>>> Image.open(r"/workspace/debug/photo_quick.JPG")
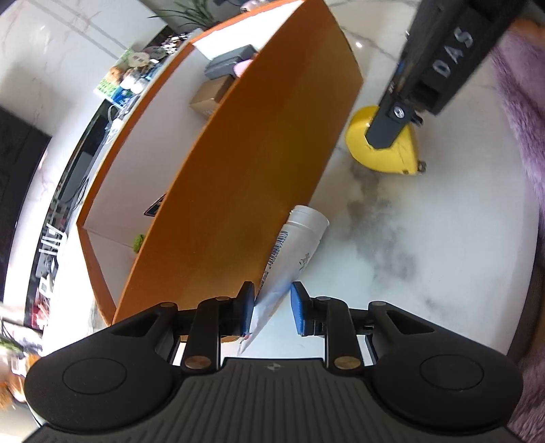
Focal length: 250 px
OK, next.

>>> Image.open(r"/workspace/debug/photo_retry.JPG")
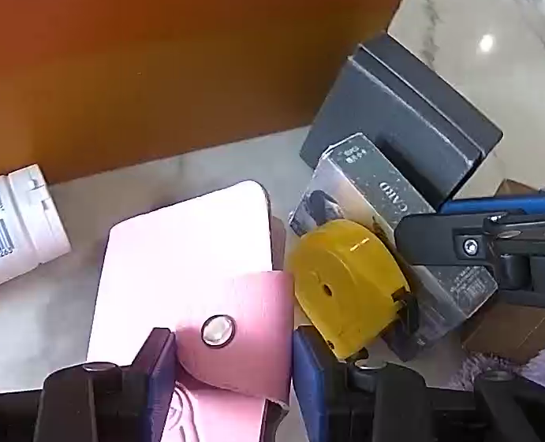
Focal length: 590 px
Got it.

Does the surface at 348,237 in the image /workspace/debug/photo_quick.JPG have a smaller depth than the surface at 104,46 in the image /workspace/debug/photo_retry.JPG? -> Yep.
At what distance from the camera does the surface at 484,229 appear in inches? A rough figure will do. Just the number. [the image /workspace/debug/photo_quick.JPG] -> 4
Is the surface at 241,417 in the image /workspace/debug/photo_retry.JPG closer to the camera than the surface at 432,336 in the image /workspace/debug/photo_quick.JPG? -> Nope.
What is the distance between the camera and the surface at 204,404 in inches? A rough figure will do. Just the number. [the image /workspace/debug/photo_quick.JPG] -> 2
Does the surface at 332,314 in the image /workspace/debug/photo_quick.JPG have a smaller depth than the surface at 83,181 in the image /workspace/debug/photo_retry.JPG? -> Yep.
